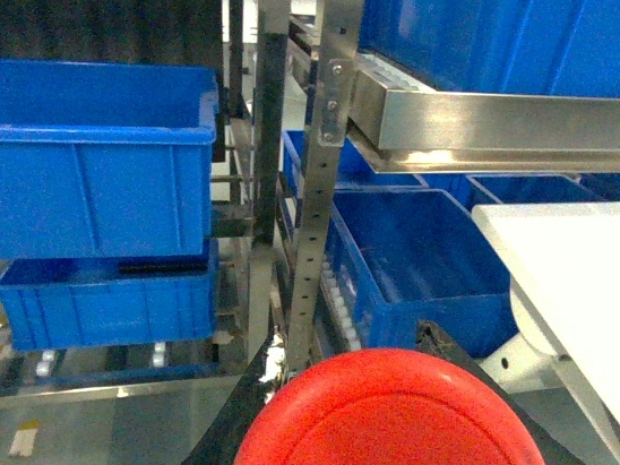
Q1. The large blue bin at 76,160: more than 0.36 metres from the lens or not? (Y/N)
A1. Y

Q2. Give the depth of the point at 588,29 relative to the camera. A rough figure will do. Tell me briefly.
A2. Depth: 0.50 metres.

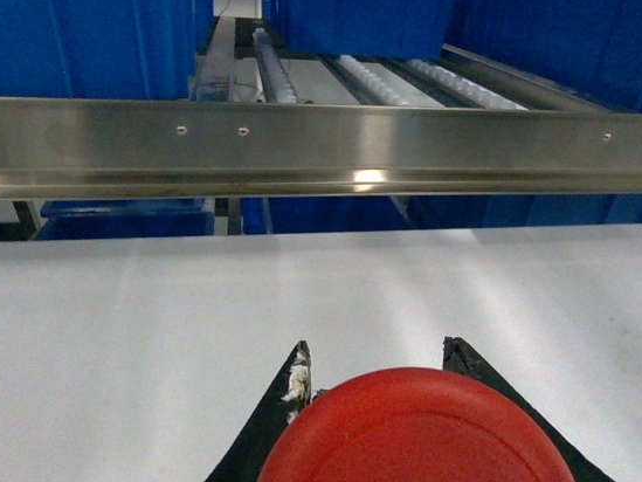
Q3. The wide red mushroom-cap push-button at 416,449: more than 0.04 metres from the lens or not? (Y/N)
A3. Y

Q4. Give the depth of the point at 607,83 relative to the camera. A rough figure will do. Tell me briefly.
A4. Depth: 0.63 metres.

